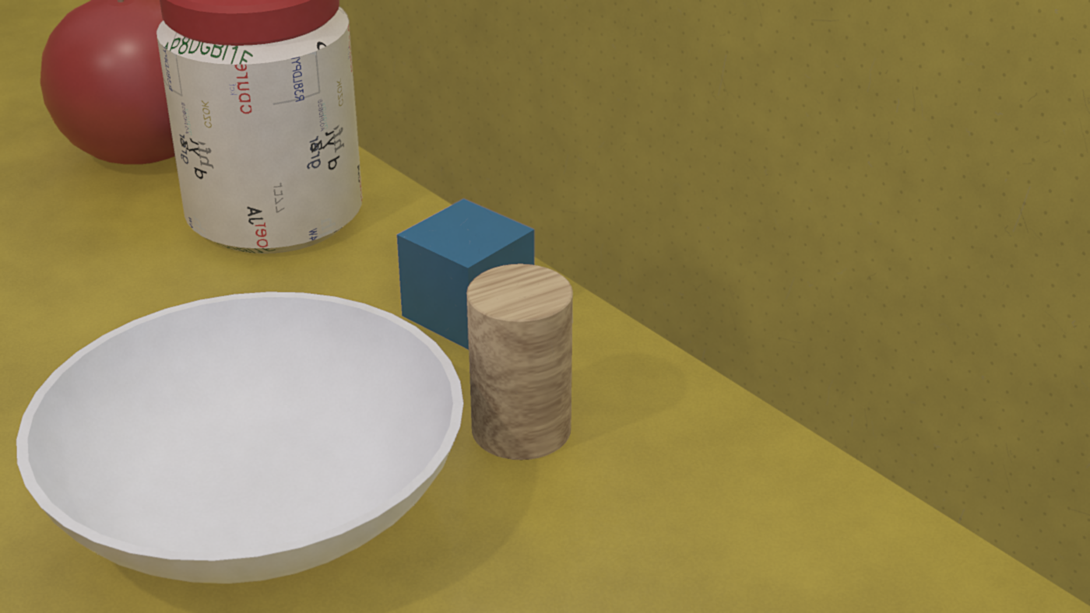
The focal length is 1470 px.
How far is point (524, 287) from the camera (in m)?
0.45
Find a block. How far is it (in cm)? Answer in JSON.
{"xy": [455, 262], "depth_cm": 50.4}
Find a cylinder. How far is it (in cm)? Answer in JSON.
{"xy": [520, 360], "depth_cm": 44.7}
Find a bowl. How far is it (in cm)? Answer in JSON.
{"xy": [240, 435], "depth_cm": 47.2}
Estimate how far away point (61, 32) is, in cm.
60.3
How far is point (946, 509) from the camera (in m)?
0.85
